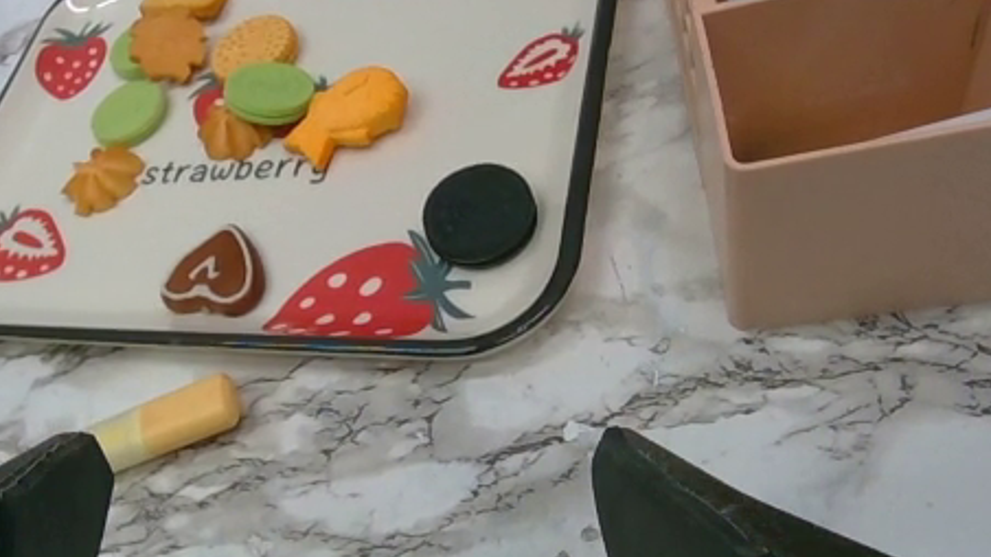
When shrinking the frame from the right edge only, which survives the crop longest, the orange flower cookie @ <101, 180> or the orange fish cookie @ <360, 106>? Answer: The orange flower cookie.
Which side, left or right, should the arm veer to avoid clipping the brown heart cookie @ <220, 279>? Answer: Right.
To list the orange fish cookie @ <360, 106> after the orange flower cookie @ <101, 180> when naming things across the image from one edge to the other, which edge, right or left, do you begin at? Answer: Left.
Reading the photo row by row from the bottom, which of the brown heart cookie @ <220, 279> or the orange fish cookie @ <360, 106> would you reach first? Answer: The brown heart cookie.
